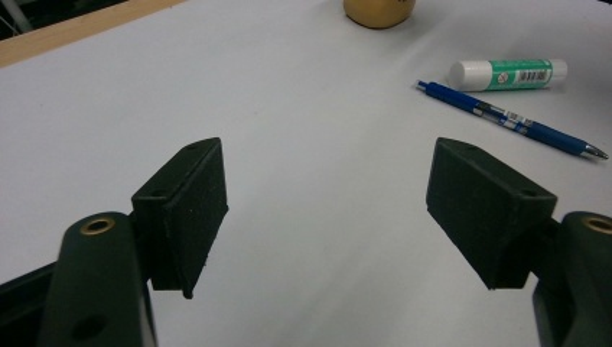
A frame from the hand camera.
Input: will need to grip the green label, how wide is it
Measure in inches. Answer in a sentence.
Output: My estimate is 0.9 inches.
Input: Is the glue stick more than 0.4 inches in width? (Y/N)
Output: Y.
Input: The glue stick: how long (inches)? Tell me briefly.
Output: Best guess, 4.0 inches.
